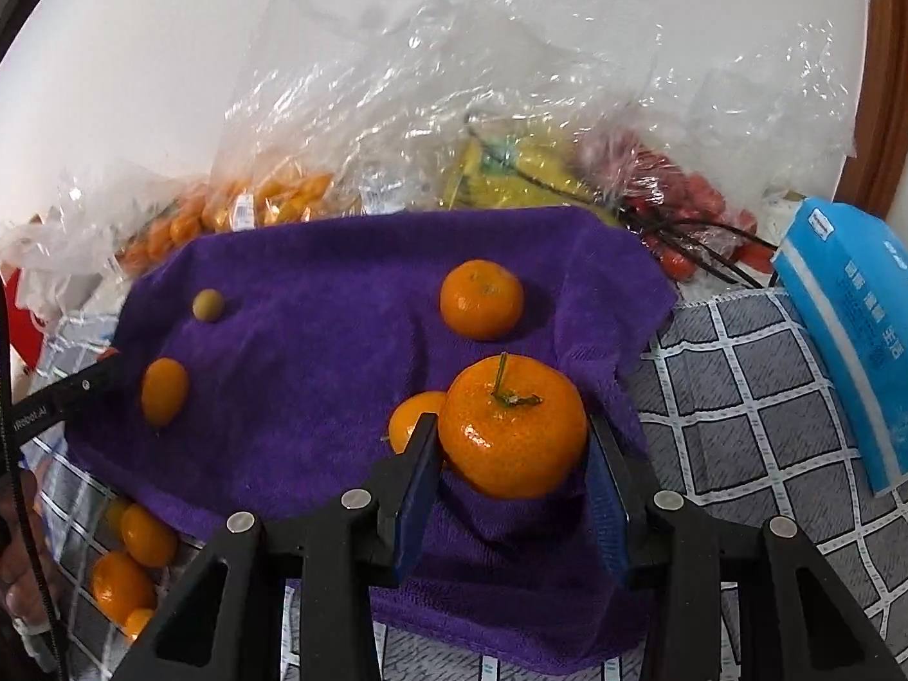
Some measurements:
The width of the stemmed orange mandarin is 41 millimetres.
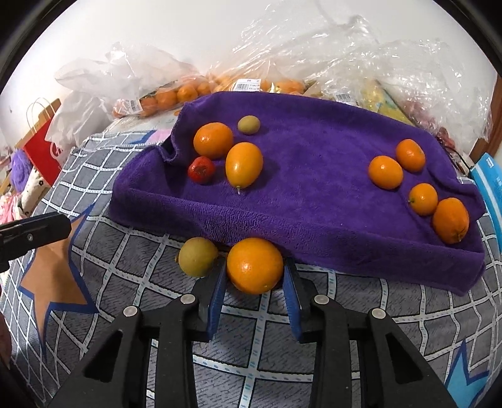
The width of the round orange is 32 millimetres.
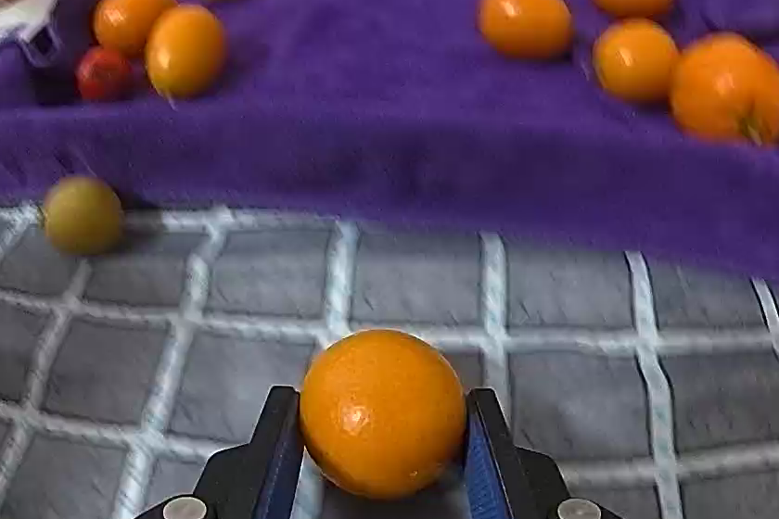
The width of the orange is 32 millimetres.
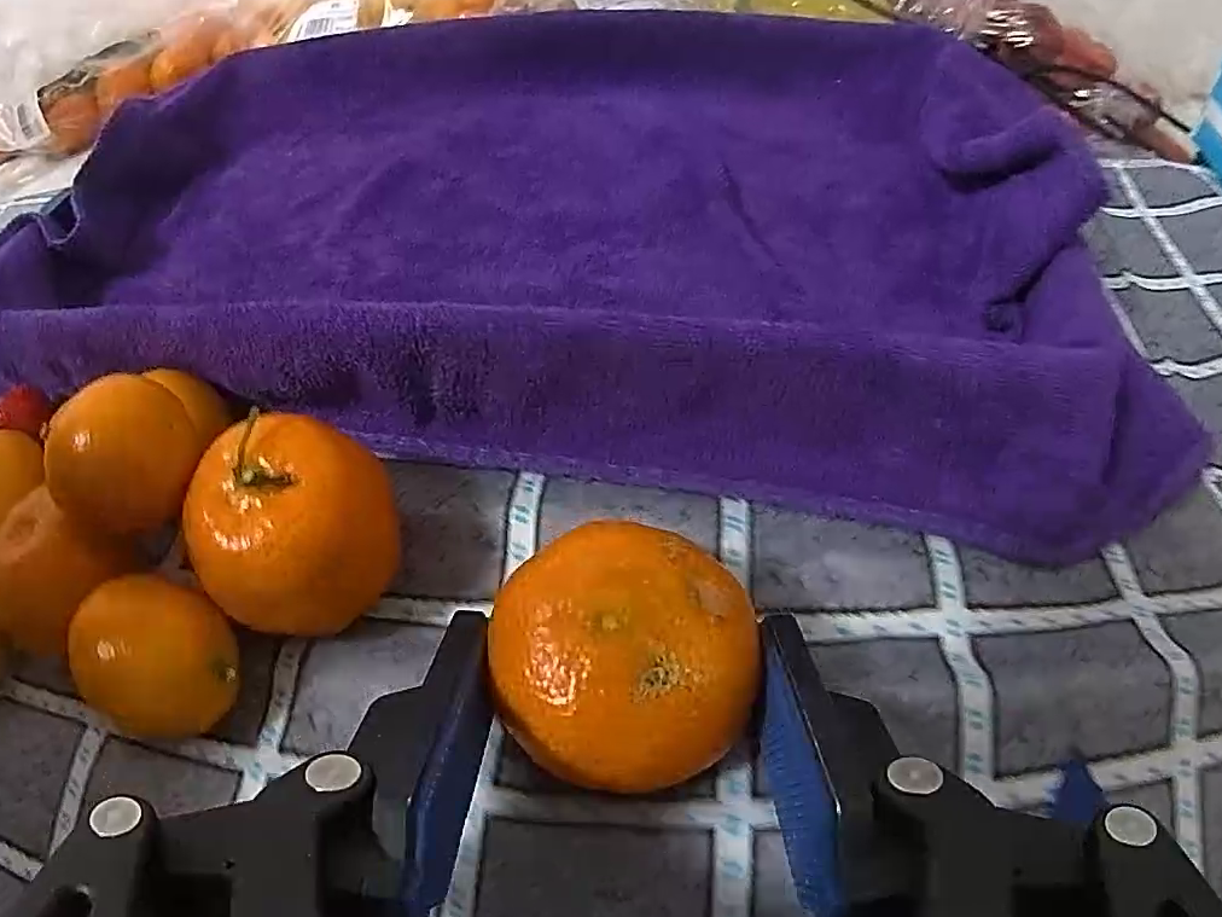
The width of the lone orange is 41 millimetres.
